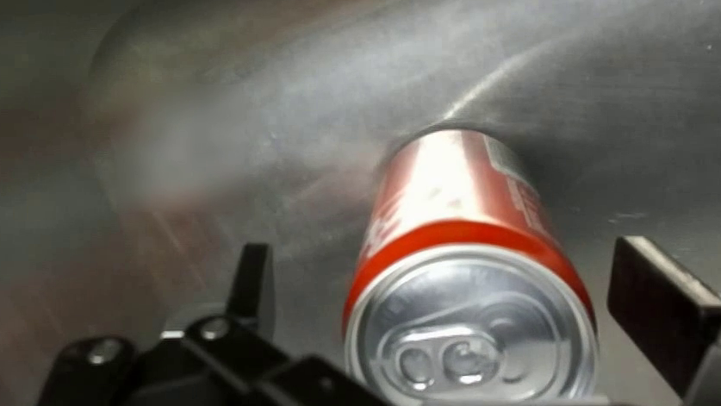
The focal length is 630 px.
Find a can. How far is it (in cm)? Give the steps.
Location: (469, 309)
Opposite edges: (356, 274), (567, 259)
Apparent span = √((567 - 356)² + (274 - 259)²) = 212 px
Real span ≈ 4.6 cm
Depth = focal length × real span / apparent span = 630 × 4.6 / 212 = 13.7 cm
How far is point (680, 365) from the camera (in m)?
0.13
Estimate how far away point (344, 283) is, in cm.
25.1
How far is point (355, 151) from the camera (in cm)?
23.3
